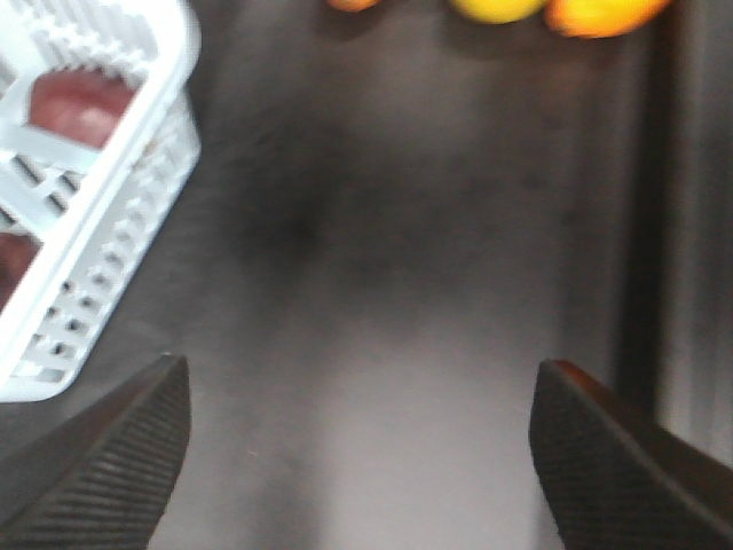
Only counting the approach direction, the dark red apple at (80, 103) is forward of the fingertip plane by 29.4cm.
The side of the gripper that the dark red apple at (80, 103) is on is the left.
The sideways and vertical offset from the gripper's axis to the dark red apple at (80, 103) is 18.9cm to the left and 2.8cm up.
